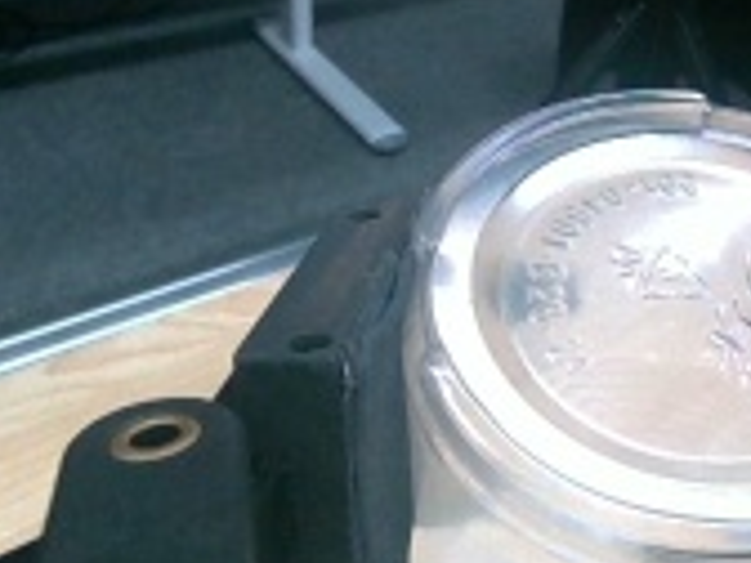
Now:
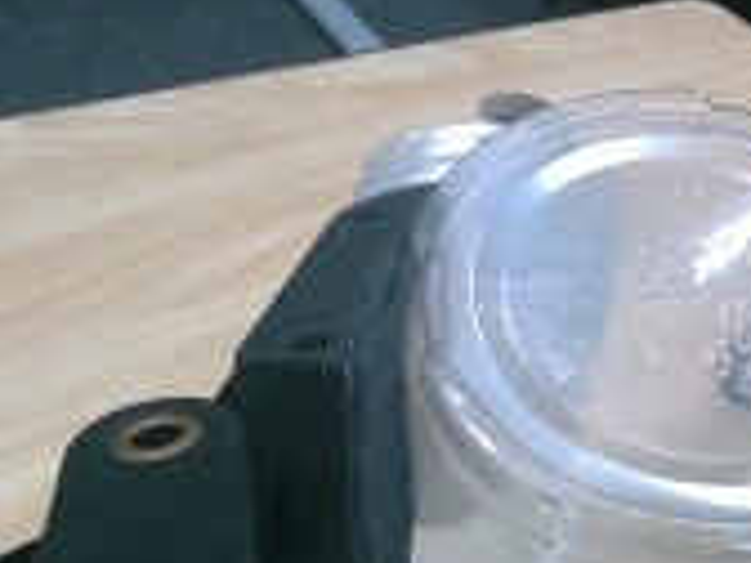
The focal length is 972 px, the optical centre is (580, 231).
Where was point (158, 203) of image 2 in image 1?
hidden
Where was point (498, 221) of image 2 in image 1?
moved
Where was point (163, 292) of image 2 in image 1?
hidden
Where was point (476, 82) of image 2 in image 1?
hidden
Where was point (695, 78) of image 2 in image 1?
hidden
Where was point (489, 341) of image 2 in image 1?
moved
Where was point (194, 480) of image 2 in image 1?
on the gripper
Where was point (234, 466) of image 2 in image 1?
on the gripper
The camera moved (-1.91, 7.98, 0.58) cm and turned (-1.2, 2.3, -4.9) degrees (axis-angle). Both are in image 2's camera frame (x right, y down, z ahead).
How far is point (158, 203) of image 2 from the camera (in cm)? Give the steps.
Same point in image 1: hidden, so can't triangulate
Depth: about 42.0 cm
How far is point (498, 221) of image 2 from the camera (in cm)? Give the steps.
Same point in image 1: it moved, so can't triangulate
Depth: about 9.2 cm
